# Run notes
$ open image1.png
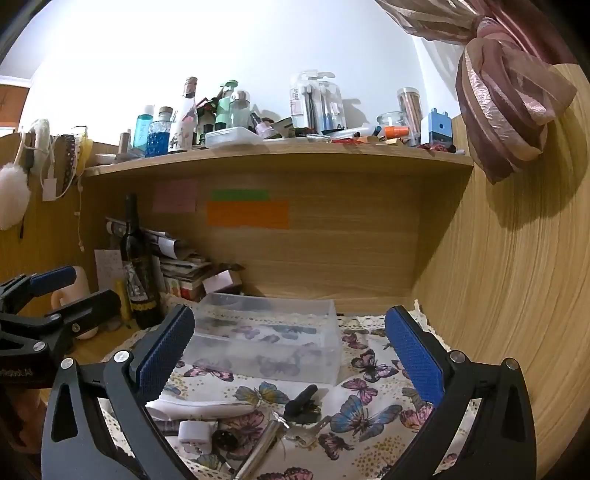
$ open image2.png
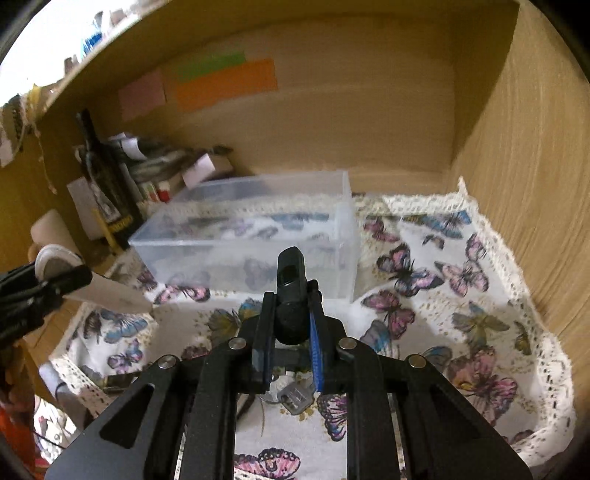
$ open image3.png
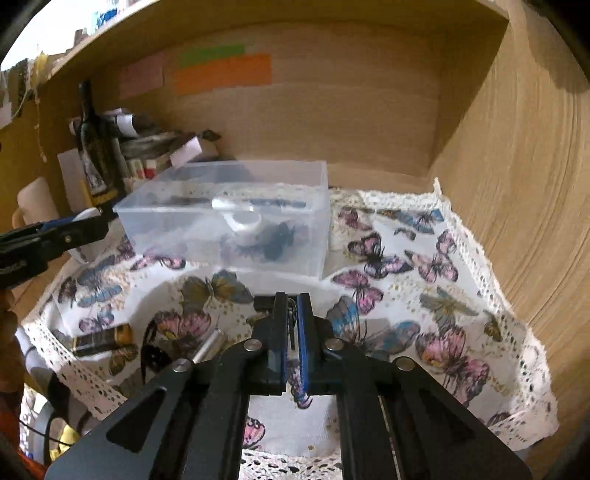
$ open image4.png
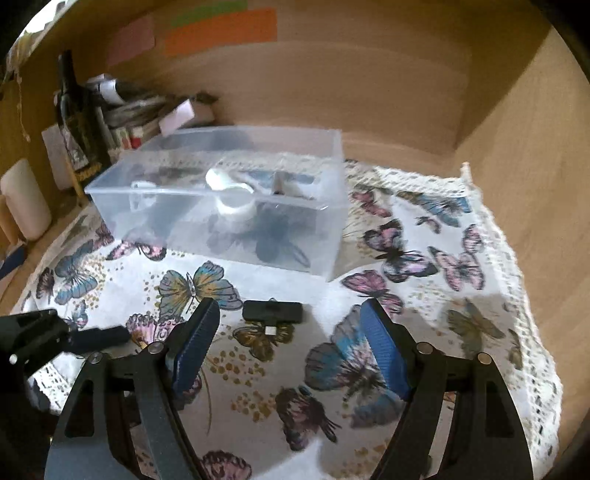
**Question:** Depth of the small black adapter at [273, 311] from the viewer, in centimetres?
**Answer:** 16.2 cm

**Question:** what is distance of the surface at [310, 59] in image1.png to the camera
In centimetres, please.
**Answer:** 45.5 cm

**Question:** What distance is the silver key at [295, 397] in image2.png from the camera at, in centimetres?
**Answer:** 14.9 cm

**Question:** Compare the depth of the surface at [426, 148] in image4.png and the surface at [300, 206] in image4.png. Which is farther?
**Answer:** The surface at [426, 148] in image4.png

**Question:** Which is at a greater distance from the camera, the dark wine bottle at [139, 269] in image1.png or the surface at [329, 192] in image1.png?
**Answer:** The surface at [329, 192] in image1.png

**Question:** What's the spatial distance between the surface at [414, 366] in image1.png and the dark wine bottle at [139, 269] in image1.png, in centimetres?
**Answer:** 47.6 cm

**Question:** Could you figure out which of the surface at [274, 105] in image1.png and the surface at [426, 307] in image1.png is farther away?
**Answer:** The surface at [274, 105] in image1.png

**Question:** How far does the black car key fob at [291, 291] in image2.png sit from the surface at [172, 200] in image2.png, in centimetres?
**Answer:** 27.9 cm

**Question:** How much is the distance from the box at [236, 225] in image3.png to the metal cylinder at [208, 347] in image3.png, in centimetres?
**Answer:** 11.2 cm

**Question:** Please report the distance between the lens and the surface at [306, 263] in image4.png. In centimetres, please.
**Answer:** 18.0 cm

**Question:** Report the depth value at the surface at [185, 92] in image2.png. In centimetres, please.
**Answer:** 34.1 cm

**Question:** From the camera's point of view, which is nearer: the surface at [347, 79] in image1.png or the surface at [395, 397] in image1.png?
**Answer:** The surface at [395, 397] in image1.png

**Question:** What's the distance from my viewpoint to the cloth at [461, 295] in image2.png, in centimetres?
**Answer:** 19.1 cm

